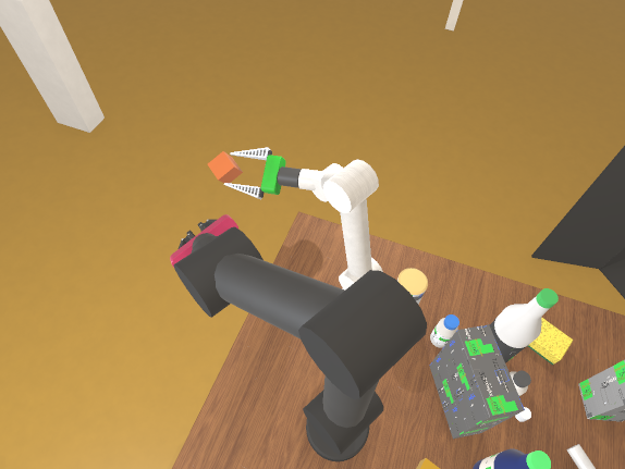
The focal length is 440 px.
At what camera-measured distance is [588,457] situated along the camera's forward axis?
2.885 feet

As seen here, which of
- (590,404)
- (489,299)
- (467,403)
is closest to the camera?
(467,403)

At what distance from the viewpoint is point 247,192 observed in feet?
3.559

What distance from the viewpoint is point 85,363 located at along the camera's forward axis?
190.0 cm

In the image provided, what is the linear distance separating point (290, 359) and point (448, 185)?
71.68 inches

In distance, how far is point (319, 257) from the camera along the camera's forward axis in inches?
44.26

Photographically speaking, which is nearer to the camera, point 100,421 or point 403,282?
point 403,282

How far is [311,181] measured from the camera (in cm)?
103.1

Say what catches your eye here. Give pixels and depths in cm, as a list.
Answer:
- bottle [522, 323]: 80.1 cm
- cube [224, 168]: 109.1 cm

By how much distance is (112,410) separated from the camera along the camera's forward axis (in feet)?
5.904

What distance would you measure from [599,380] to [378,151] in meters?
1.927

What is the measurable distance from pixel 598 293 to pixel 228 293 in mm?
2176

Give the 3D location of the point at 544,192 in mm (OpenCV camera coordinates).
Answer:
(1334, -244, 2494)

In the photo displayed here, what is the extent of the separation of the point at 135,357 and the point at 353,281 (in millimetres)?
1402

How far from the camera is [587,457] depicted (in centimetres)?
85.8

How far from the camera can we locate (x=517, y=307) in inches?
32.22

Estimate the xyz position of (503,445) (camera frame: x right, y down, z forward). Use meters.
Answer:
(0.388, 0.428, 0.889)

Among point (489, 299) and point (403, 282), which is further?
point (489, 299)
